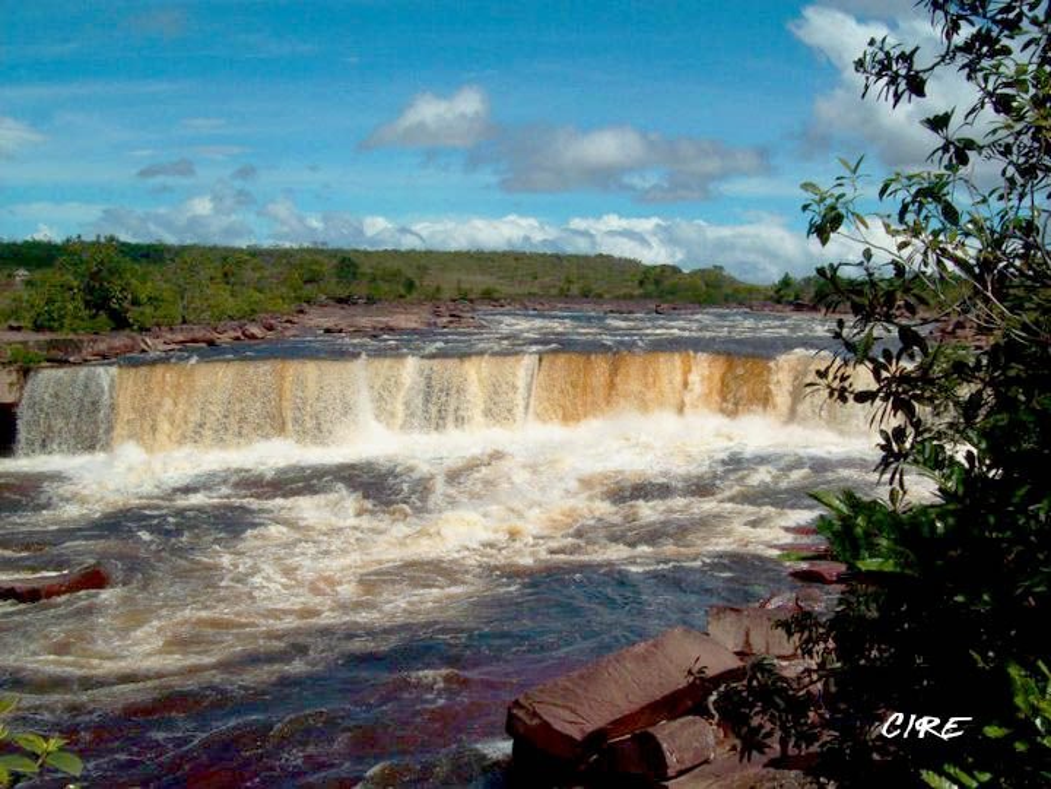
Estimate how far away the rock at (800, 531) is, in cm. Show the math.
Edge pixels: (784, 530), (817, 530)
True size ≈ 37.3 cm
Apparent size = 817 − 784 = 33 px
Focal length ≈ 1070 px
Distance from the camera = focal length × true size ÷ apparent size = 1070 × 37.3 ÷ 33 = 1209.4 cm
